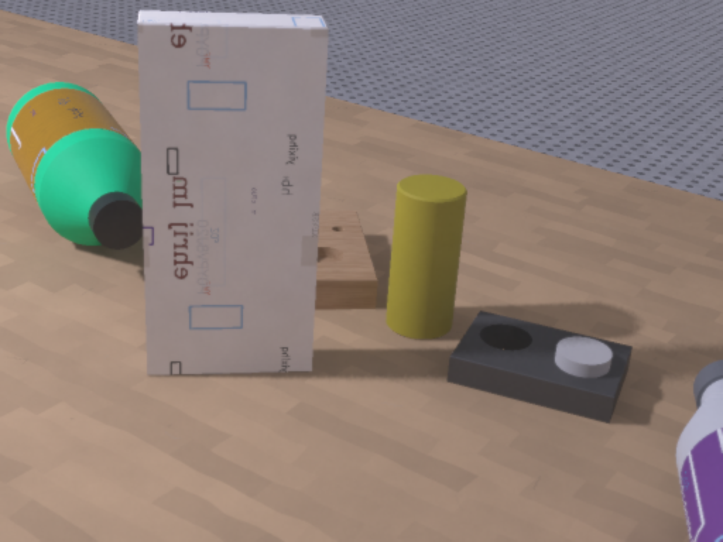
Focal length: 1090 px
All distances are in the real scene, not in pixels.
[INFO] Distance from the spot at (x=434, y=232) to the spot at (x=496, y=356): 0.070 meters
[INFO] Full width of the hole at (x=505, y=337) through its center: 0.027 meters
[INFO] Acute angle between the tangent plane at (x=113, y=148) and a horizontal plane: 37°
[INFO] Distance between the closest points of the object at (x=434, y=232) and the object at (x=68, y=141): 0.142 meters
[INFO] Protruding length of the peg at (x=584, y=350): 0.007 meters
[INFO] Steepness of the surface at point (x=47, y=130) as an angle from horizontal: 37°
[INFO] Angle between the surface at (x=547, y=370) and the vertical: 90°
